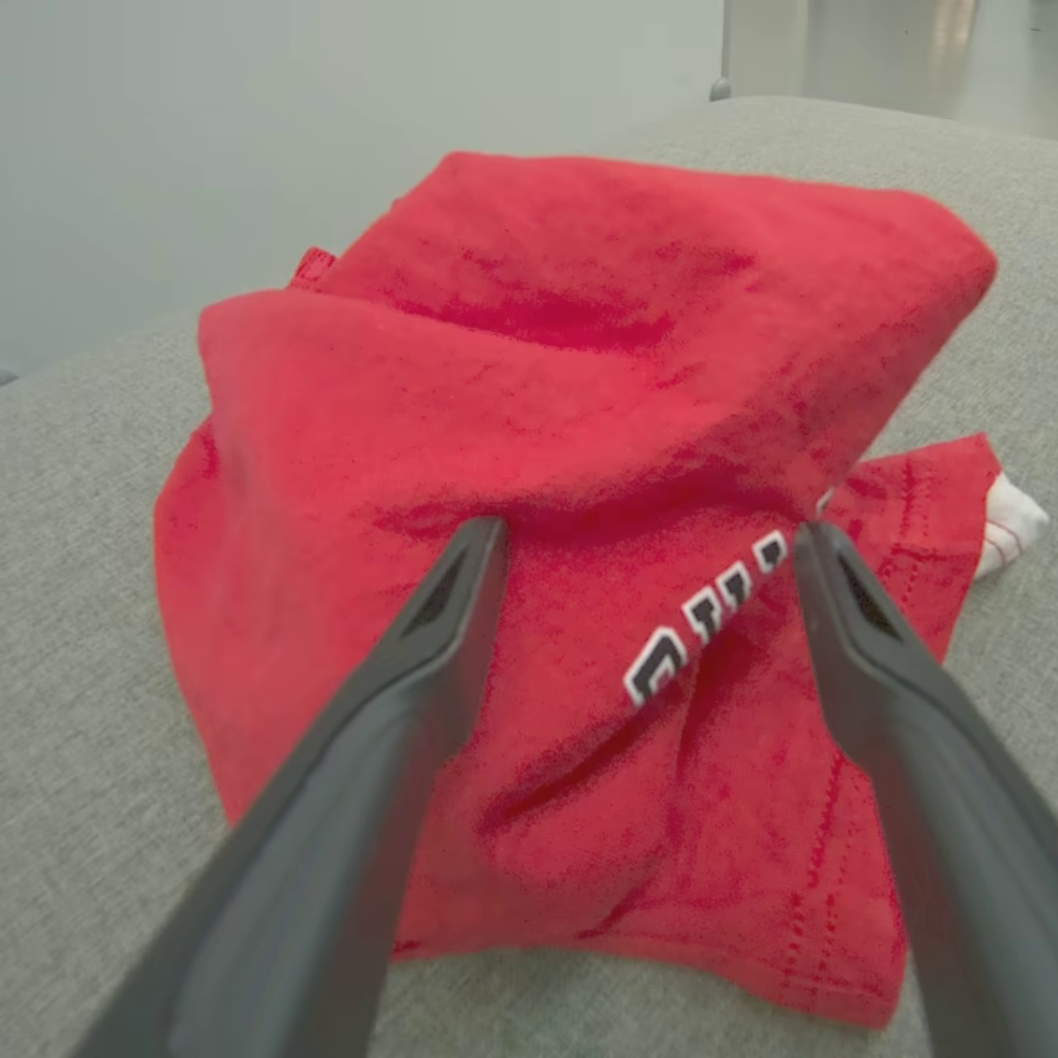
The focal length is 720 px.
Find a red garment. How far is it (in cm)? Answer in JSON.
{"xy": [603, 354], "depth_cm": 11.3}
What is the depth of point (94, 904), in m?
0.123
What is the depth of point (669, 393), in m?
0.105
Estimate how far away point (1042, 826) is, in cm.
6.1
